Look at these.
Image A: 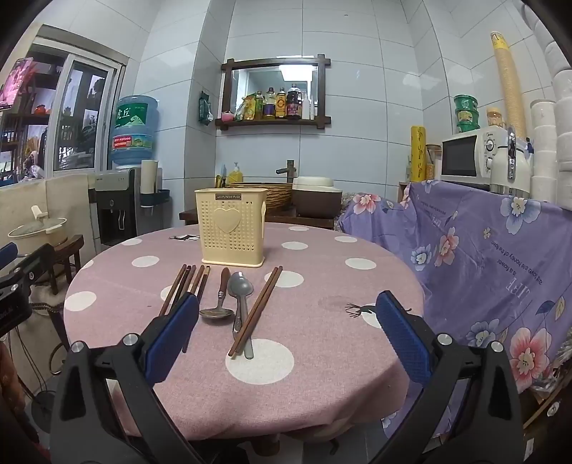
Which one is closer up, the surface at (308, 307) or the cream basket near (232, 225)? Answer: surface at (308, 307)
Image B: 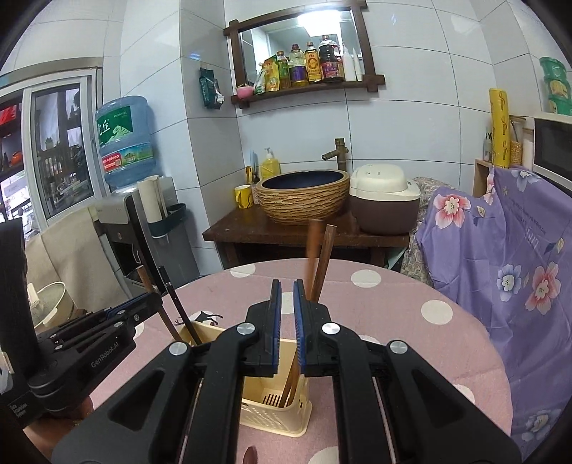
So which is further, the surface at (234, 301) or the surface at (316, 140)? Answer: surface at (316, 140)
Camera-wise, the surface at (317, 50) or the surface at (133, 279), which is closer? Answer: surface at (317, 50)
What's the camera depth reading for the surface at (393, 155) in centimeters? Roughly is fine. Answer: 94
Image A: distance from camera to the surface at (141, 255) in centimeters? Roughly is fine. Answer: 46
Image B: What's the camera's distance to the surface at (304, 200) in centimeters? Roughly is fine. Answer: 72
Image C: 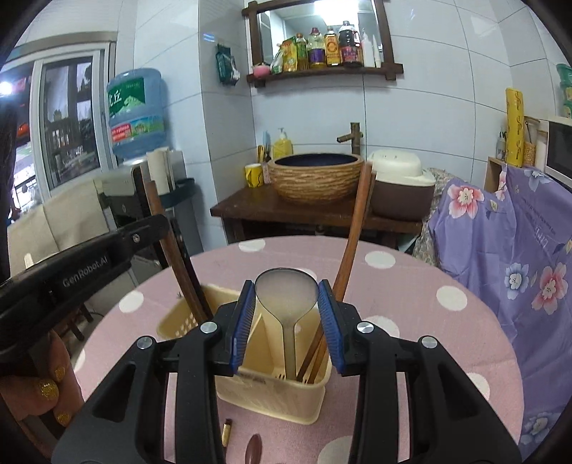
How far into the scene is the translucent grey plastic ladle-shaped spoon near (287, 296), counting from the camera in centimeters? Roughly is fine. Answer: 13
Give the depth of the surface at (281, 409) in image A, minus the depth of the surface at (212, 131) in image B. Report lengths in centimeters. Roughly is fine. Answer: -77
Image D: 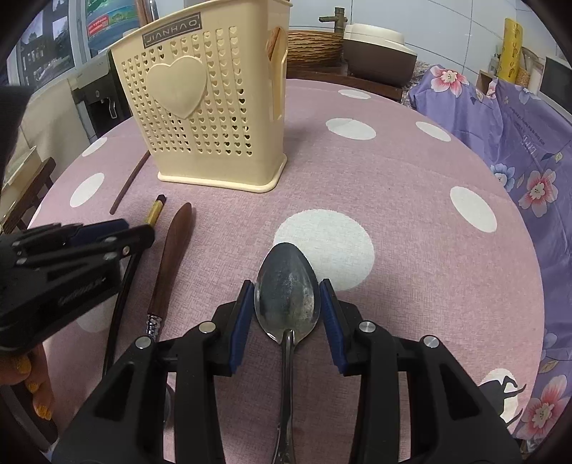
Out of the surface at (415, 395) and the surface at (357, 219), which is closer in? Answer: surface at (415, 395)
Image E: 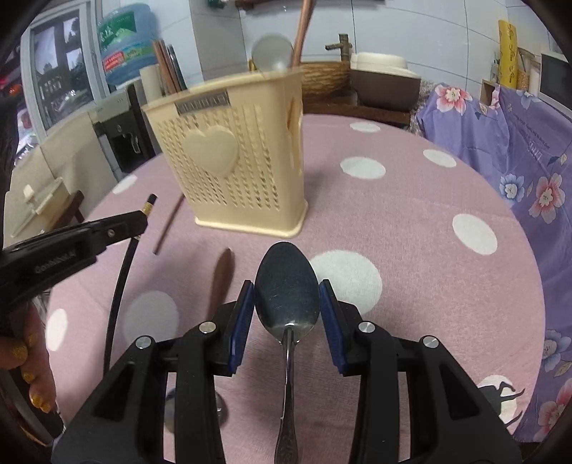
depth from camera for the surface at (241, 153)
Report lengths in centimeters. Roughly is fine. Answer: 17
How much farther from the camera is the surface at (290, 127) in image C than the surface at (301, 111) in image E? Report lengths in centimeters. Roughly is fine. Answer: 87
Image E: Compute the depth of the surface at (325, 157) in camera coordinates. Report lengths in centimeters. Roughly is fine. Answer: 35
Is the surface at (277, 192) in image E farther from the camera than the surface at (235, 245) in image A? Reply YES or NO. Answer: NO
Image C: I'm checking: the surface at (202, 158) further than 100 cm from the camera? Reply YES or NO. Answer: NO
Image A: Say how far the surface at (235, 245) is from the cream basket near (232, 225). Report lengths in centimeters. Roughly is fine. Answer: 4
